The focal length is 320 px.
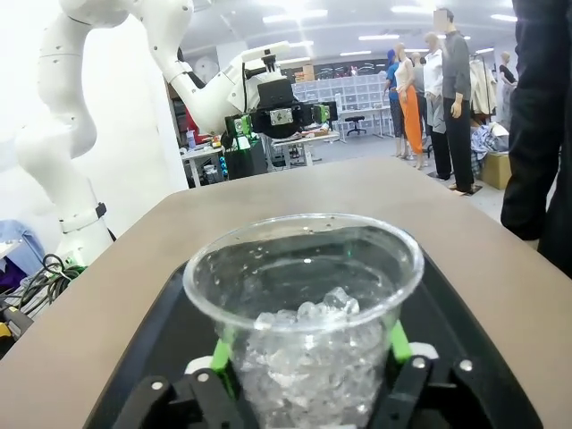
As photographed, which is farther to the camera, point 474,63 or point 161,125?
point 474,63

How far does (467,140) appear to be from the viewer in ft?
8.50

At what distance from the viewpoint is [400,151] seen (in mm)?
4296

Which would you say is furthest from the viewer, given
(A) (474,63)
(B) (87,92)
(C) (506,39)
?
(C) (506,39)

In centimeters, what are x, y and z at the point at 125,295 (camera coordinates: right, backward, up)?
(-19.1, -34.1, -8.3)

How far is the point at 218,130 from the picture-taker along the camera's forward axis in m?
0.57

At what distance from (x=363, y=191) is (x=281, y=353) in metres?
0.48

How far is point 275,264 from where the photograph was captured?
0.507 feet

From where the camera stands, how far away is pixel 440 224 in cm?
36.8

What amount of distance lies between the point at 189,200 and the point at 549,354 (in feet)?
2.24

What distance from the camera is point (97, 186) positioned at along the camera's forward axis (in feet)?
5.31

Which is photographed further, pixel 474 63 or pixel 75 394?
pixel 474 63

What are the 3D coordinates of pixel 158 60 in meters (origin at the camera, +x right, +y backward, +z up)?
(-0.243, -0.519, 0.313)

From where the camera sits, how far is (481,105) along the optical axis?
338.0cm

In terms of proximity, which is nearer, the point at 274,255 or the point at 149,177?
the point at 274,255

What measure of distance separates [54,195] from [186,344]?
542 mm

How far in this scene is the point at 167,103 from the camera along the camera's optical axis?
168.0cm

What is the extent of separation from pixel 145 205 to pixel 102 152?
39.5 cm

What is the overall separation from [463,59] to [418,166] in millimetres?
1643

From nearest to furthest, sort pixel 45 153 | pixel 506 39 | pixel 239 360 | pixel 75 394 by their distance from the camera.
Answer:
pixel 239 360 → pixel 75 394 → pixel 45 153 → pixel 506 39

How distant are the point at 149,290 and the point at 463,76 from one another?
2916 mm

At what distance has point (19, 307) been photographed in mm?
517

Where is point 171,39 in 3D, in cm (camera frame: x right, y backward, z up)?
(-21.7, -50.3, 34.7)
